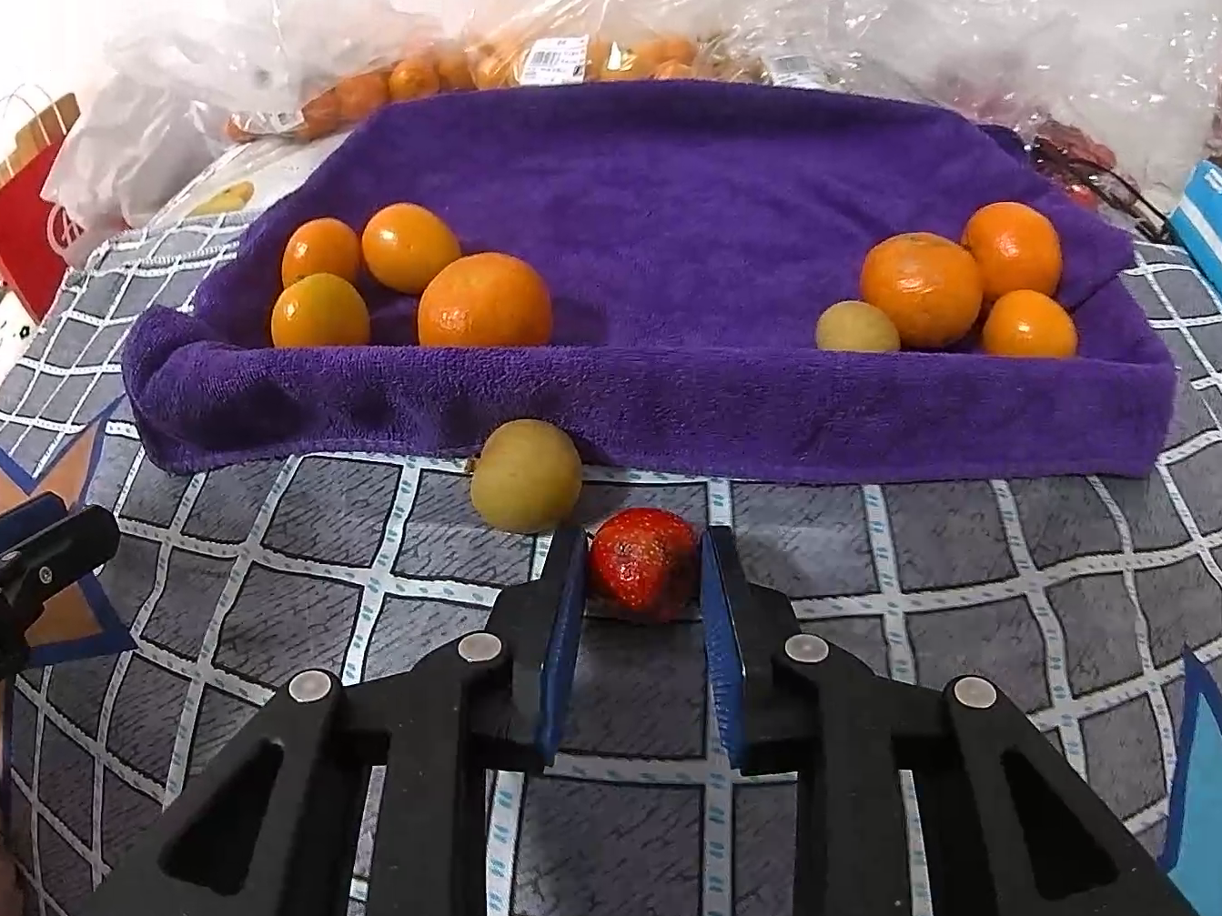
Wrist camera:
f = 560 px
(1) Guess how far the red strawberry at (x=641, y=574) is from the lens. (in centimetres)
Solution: The z-distance from the camera to the red strawberry at (x=641, y=574) is 10.8 centimetres.
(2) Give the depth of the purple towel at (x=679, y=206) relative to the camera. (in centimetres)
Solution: The depth of the purple towel at (x=679, y=206) is 22.8 centimetres.
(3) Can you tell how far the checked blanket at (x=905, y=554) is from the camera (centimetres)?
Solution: The estimated depth of the checked blanket at (x=905, y=554) from the camera is 12.7 centimetres.
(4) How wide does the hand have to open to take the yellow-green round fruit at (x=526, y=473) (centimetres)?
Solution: The real width of the yellow-green round fruit at (x=526, y=473) is roughly 2.6 centimetres.
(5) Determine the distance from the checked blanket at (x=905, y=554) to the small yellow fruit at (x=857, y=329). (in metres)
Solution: The straight-line distance between the checked blanket at (x=905, y=554) and the small yellow fruit at (x=857, y=329) is 0.063 metres.
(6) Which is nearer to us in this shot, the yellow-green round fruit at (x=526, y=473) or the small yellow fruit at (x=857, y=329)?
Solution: Of the two, the yellow-green round fruit at (x=526, y=473) and the small yellow fruit at (x=857, y=329), the one nearest the camera is the yellow-green round fruit.
